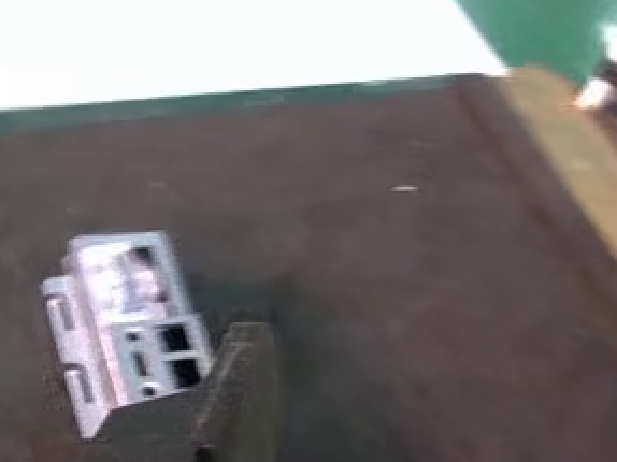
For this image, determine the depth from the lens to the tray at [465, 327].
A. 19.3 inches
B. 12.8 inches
B
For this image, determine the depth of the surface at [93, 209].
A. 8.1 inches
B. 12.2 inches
B
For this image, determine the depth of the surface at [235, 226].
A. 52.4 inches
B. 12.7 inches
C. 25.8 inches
B
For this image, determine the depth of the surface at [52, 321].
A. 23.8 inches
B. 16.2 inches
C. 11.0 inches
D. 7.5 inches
C
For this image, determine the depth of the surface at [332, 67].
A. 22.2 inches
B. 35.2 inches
A
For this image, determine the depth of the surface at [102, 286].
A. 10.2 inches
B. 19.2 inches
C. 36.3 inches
A
